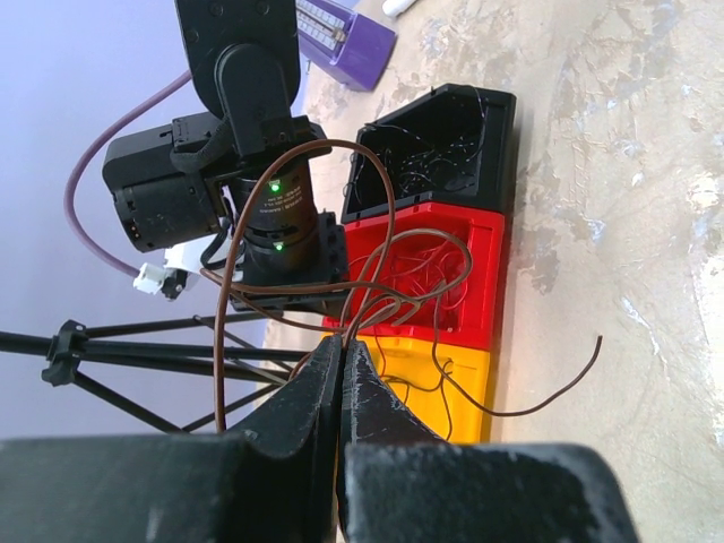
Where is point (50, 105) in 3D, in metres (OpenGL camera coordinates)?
(-0.474, 0.252, -0.648)

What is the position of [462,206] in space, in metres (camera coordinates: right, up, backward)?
(0.082, 0.061, -0.390)

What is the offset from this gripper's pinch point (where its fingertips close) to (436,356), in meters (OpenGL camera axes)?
(0.064, -0.044, -0.223)

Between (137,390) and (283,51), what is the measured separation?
60.0 cm

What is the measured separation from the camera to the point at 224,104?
0.236 metres

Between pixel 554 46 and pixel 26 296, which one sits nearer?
pixel 554 46

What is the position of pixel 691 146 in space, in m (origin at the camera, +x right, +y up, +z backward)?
(0.228, 0.091, -0.308)

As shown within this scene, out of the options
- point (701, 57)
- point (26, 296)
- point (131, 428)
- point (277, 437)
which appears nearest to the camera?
point (277, 437)

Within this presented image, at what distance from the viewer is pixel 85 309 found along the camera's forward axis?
2.092 feet

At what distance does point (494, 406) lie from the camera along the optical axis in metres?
0.377

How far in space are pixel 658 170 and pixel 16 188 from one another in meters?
0.764

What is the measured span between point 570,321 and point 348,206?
25.9 centimetres

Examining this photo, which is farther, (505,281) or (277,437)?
(505,281)

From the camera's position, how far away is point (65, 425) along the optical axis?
1.967 feet

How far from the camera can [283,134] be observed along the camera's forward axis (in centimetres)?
25.6

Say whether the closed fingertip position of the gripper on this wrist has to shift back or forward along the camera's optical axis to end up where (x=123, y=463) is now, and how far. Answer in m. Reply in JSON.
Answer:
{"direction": "back", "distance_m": 0.116}

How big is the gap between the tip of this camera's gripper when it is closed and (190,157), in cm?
16.8

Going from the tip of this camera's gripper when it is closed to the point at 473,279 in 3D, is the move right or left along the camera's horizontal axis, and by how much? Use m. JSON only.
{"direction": "right", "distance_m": 0.097}

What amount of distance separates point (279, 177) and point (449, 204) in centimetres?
17.2

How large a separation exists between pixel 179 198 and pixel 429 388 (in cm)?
29.1

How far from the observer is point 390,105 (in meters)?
0.626

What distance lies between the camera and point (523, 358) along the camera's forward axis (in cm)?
36.9

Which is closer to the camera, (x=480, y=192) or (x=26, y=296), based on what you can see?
(x=480, y=192)

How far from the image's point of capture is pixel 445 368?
14.54 inches

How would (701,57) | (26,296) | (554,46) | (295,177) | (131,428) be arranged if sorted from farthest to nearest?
(131,428) → (26,296) → (554,46) → (701,57) → (295,177)

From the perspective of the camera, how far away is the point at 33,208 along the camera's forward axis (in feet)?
2.028

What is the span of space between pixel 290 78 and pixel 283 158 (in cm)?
4.4
